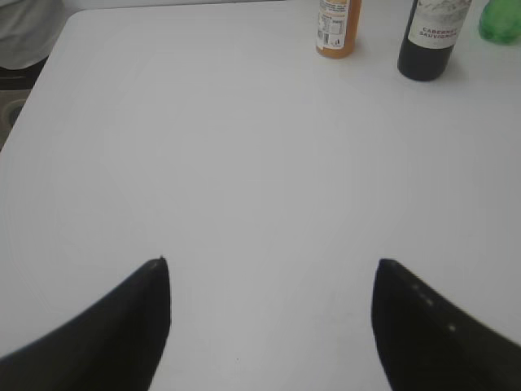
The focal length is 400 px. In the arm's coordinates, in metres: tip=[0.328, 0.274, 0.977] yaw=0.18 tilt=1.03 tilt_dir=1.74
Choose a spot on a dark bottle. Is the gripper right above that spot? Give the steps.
Dark bottle: at (431, 41)
Where the gripper would land: below the image
Error right in the image ≈ 0.180 m
Error up in the image ≈ 0.337 m
Image right, in the arm's axes = (cos(yaw), sin(yaw)) = (cos(0.18), sin(0.18)) = (0.984, 0.179)
Image up, in the arm's axes = (-sin(yaw), cos(yaw)) = (-0.179, 0.984)
Move = error right · image right + error up · image up = 0.180 · (0.984, 0.179) + 0.337 · (-0.179, 0.984) = (0.117, 0.364) m
Target = tip + move = (0.328, 0.274) + (0.117, 0.364) = (0.445, 0.638) m
Distance to move = √(0.117² + 0.364²) = 0.382 m
Lined up (within 0.02 m)? 0.382 ≥ 0.02, so no
